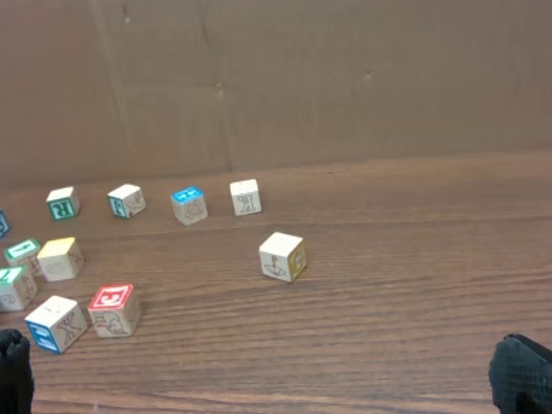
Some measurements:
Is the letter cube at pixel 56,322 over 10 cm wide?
no

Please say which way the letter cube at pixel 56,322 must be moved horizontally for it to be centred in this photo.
right

